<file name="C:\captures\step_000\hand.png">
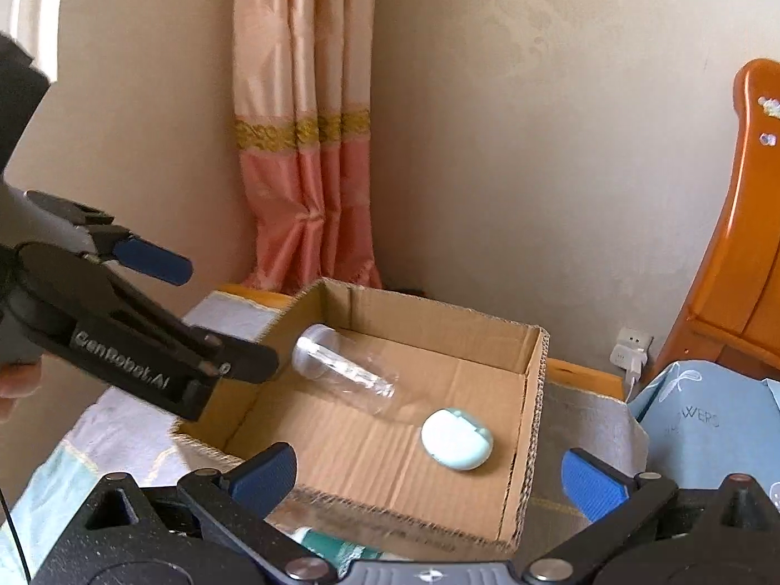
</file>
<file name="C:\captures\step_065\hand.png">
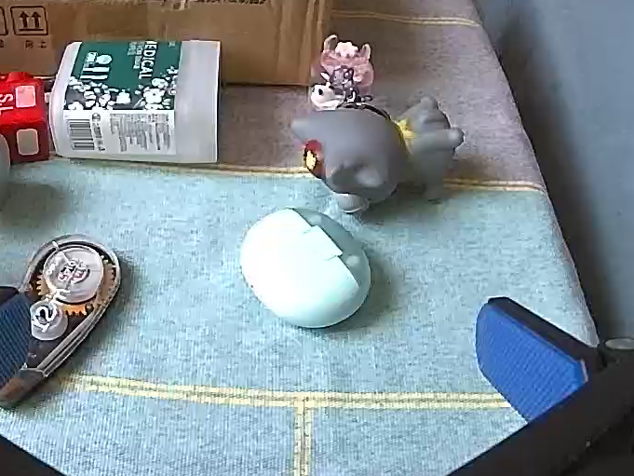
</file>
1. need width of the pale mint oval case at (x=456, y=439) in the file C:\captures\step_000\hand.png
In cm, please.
6 cm
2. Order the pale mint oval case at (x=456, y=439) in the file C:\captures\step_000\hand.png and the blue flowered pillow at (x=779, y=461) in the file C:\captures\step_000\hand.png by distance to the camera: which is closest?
The pale mint oval case
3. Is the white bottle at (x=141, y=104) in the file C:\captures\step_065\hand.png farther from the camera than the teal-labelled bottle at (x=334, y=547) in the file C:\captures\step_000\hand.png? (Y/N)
Y
